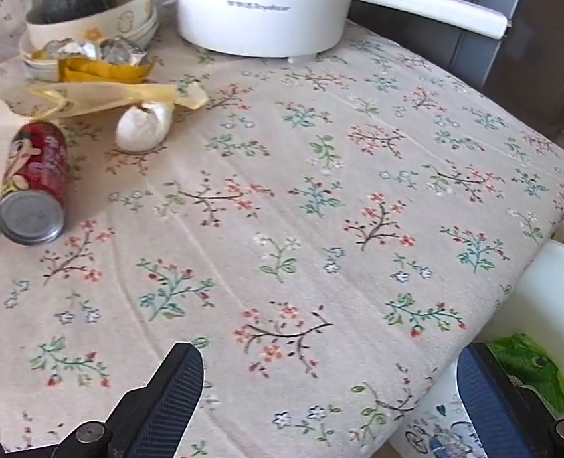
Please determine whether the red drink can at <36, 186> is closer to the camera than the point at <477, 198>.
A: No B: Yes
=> B: Yes
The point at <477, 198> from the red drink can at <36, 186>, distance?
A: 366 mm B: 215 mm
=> A: 366 mm
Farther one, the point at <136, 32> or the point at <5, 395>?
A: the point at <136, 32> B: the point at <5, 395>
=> A: the point at <136, 32>
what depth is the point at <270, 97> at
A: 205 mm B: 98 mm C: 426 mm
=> C: 426 mm
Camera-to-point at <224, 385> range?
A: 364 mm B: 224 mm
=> B: 224 mm
